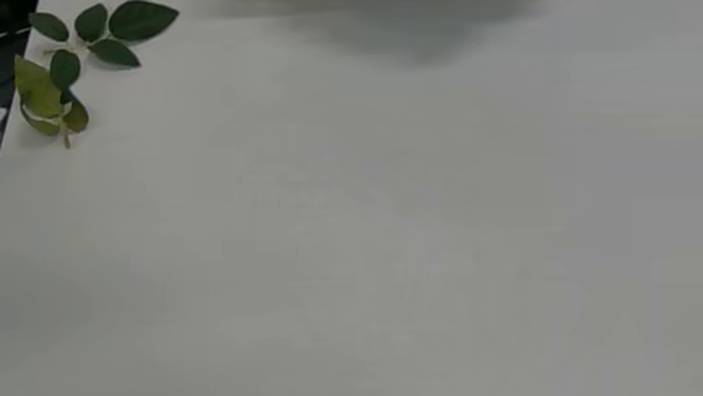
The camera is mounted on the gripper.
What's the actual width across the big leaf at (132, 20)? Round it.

7 cm.

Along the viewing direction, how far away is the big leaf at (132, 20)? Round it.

67 cm.

